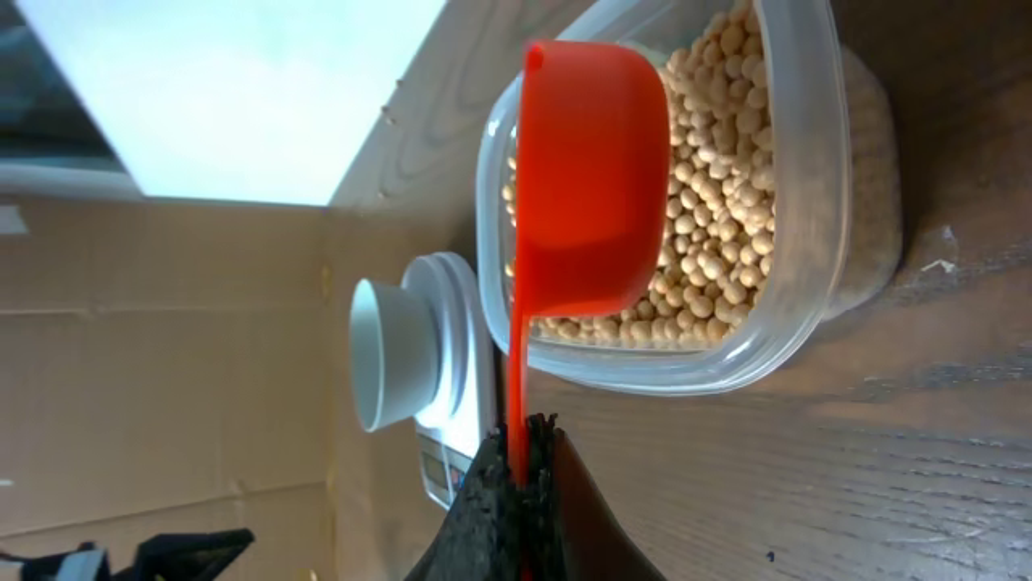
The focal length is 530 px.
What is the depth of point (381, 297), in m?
0.382
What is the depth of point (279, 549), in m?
1.076
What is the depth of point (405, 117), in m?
0.612
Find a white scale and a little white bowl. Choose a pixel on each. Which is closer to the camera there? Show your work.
White scale: pixel (457, 420), depth ≈ 40.6 cm
Little white bowl: pixel (395, 349), depth ≈ 36.7 cm
Comparison: 36.7 < 40.6
Closer to the camera: little white bowl
